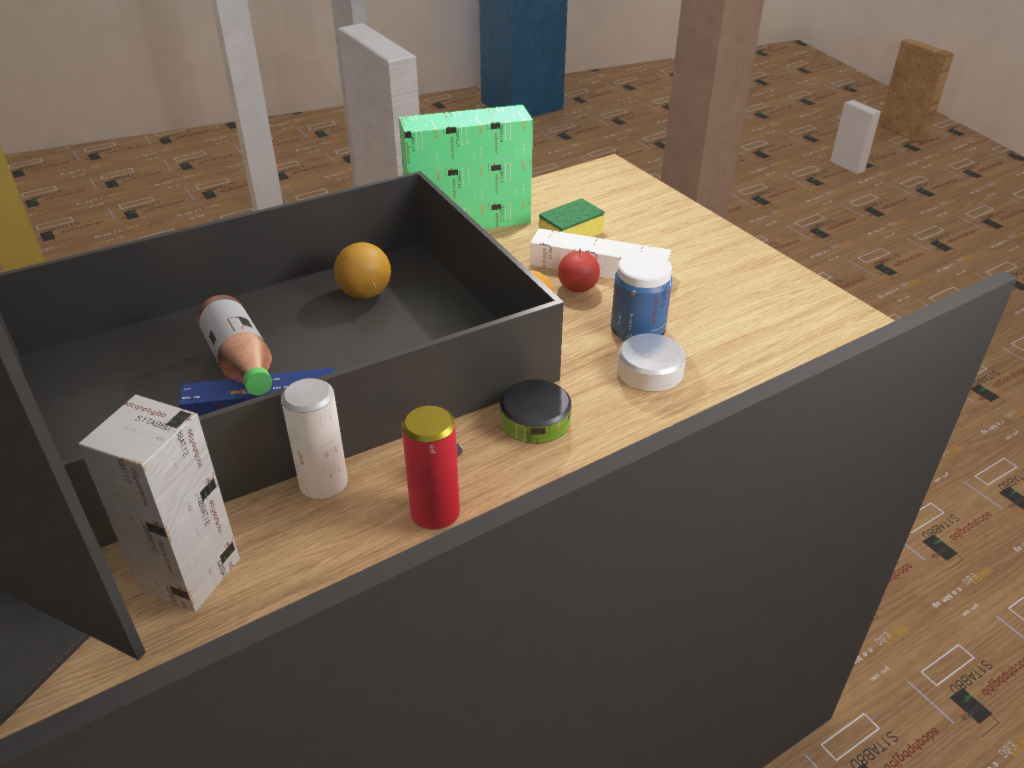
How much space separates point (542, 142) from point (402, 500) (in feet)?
9.77

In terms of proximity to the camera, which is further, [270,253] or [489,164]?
[489,164]

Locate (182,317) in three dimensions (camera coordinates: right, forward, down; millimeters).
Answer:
(-458, 1241, -92)

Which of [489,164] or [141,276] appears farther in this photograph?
[489,164]

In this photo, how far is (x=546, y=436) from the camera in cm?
103.7

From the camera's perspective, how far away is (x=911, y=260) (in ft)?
9.84

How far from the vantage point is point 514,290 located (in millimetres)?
1157

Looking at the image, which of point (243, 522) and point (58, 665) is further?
point (243, 522)

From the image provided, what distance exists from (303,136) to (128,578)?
124.57 inches

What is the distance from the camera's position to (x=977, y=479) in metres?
2.20

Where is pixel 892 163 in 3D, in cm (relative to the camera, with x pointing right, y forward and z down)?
(152.2, 357.2, -88.2)

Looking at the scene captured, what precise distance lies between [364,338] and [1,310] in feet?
1.49

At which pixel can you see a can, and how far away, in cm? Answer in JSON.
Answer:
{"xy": [650, 362], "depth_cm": 111.1}

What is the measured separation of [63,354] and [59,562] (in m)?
0.62

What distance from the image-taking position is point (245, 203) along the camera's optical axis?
130.07 inches

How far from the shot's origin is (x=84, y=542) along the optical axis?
599 millimetres

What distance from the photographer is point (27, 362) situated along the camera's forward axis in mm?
1161

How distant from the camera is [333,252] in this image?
132.7 centimetres
